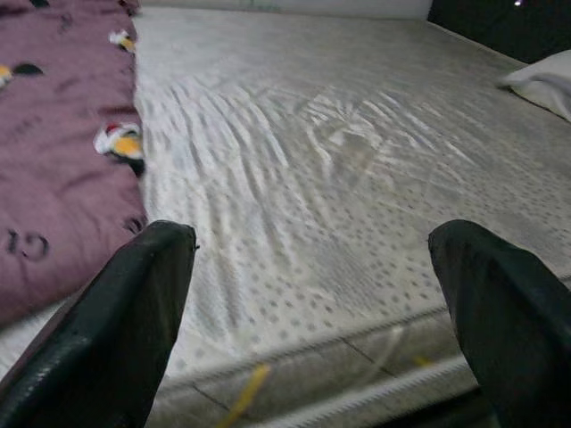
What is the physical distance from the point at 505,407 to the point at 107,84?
0.774 meters

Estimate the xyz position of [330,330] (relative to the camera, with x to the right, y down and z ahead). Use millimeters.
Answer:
(44, 119, 363)

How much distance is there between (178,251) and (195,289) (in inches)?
12.18

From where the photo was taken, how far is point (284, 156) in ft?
1.973

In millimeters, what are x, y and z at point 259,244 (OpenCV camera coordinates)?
(-33, 41, 441)

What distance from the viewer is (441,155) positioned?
0.667 meters

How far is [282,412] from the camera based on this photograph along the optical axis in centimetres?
34.7

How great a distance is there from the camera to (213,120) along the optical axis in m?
0.668

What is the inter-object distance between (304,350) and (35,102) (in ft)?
1.965

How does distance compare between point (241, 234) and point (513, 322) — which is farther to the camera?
point (241, 234)

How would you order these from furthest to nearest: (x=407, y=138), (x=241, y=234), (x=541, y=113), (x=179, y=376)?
1. (x=541, y=113)
2. (x=407, y=138)
3. (x=241, y=234)
4. (x=179, y=376)

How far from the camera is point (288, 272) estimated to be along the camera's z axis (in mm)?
413

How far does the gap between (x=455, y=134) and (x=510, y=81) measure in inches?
16.73

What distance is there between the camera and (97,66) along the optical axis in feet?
2.434

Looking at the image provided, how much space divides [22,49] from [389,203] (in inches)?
31.56

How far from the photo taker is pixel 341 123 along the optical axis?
2.363 feet

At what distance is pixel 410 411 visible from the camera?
481mm

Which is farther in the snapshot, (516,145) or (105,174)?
(516,145)

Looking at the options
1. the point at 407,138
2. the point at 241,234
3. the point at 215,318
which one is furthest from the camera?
the point at 407,138

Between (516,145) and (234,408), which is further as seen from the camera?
(516,145)

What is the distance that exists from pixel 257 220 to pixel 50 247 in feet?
0.749

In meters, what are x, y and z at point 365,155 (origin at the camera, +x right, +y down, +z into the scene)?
(0.137, -0.097, 0.635)

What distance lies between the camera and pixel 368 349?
363 millimetres
